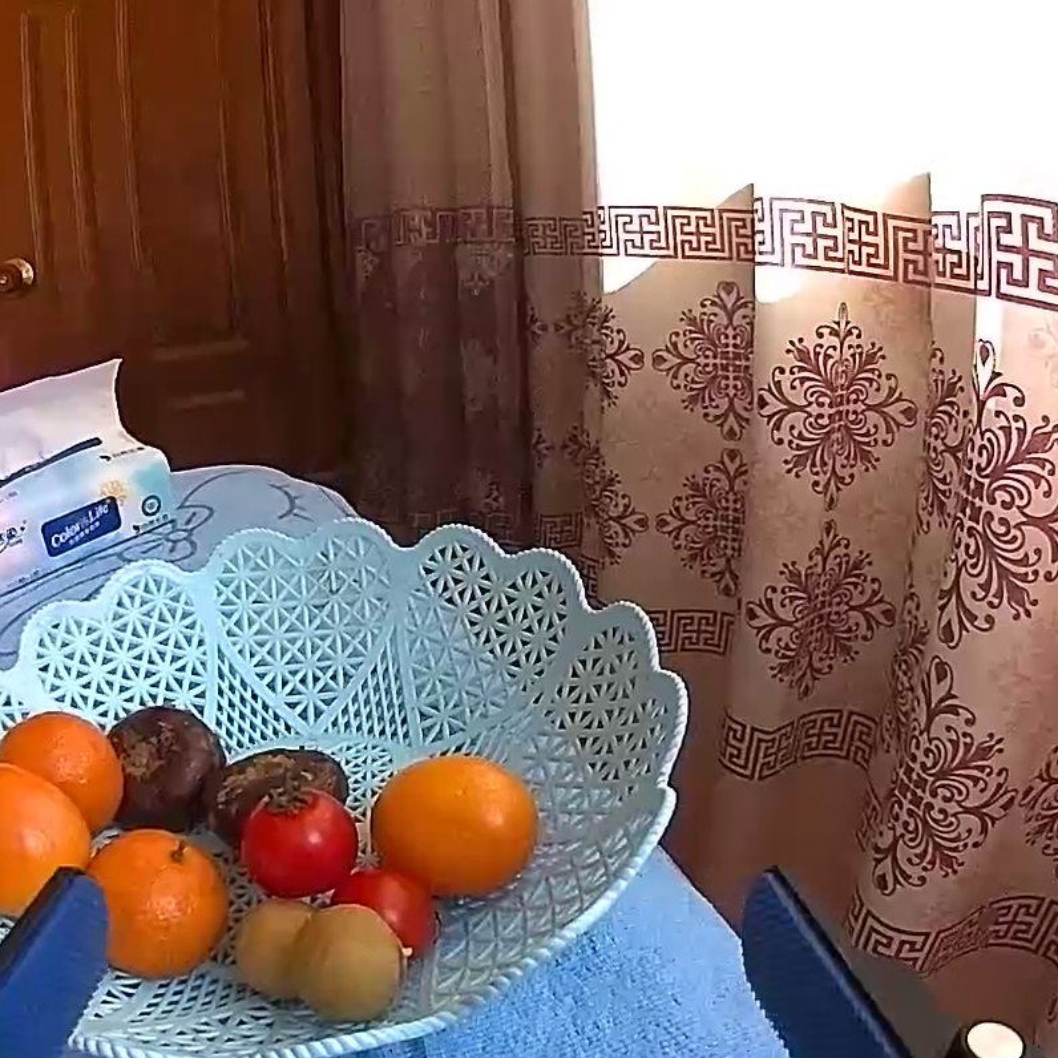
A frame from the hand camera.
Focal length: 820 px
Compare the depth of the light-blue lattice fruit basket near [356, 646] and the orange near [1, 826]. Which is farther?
The more distant is the light-blue lattice fruit basket.
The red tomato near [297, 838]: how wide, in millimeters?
Somewhere near 28 millimeters.
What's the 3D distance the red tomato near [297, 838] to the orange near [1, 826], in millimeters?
About 72 millimeters, straight-line.
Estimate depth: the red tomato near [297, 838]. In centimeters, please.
19.2 centimeters, roughly.
